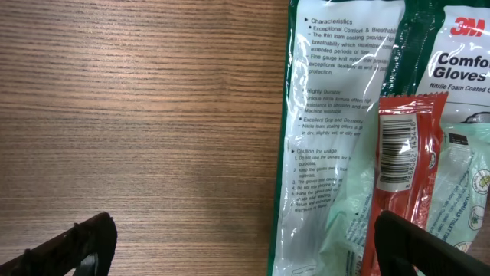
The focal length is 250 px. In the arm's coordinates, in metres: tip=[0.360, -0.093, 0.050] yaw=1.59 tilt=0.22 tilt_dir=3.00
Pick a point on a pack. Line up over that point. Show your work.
Pack: at (341, 31)
Spot straight below the gripper: (240, 171)
Gap right in the image ≈ 0.050 m
Gap up in the image ≈ 0.078 m
Image right, in the arm's axes = (cos(yaw), sin(yaw)) = (cos(1.59), sin(1.59)) = (-0.019, 1.000)
Image up, in the arm's axes = (-sin(yaw), cos(yaw)) = (-1.000, -0.019)
Move = gap right × image right + gap up × image up = 0.050 × (-0.019, 1.000) + 0.078 × (-1.000, -0.019) = (-0.079, 0.049) m
New position = tip + move = (0.360, -0.093) + (-0.079, 0.049) = (0.281, -0.044) m
Distance to move = √((-0.079)² + 0.049²) = 0.093 m
Lined up already (within 0.02 m)? 0.093 ≥ 0.02, so no
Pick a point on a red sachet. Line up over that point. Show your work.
Red sachet: at (410, 131)
Spot straight below the gripper: (240, 171)
Gap right in the image ≈ 0.066 m
Gap up in the image ≈ 0.036 m
Image right, in the arm's axes = (cos(yaw), sin(yaw)) = (cos(1.59), sin(1.59)) = (-0.019, 1.000)
Image up, in the arm's axes = (-sin(yaw), cos(yaw)) = (-1.000, -0.019)
Move = gap right × image right + gap up × image up = 0.066 × (-0.019, 1.000) + 0.036 × (-1.000, -0.019) = (-0.037, 0.065) m
New position = tip + move = (0.360, -0.093) + (-0.037, 0.065) = (0.323, -0.028) m
Distance to move = √((-0.037)² + 0.065²) = 0.075 m
Lined up already (within 0.02 m)? 0.075 ≥ 0.02, so no
